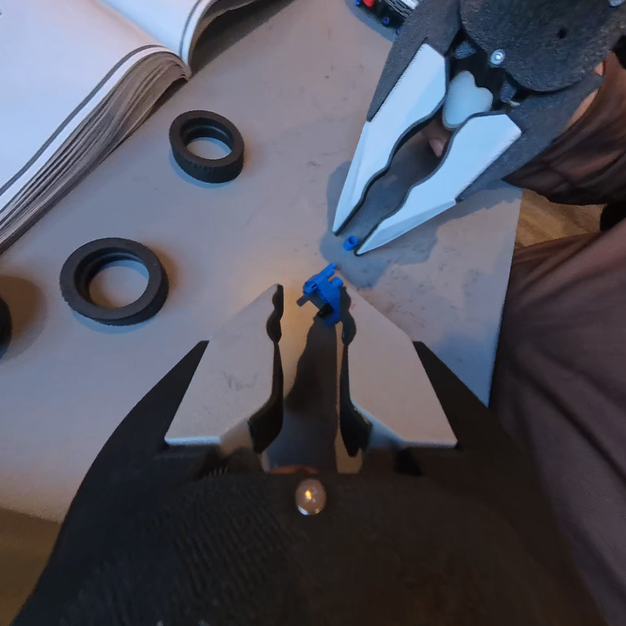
(1) Compute the depth of the grey table at (x=237, y=220) in camera coordinates. Measure in meters. No need to be exact.
Solution: roughly 0.17 m
(2) Is the open instruction book at (x=67, y=84) less than 0.31 m out from the lens?
Solution: yes
(3) What's the distance from my viewpoint to the small blue lego assembly at (x=321, y=298)? Measure in meters. No need to be exact.
Solution: roughly 0.16 m
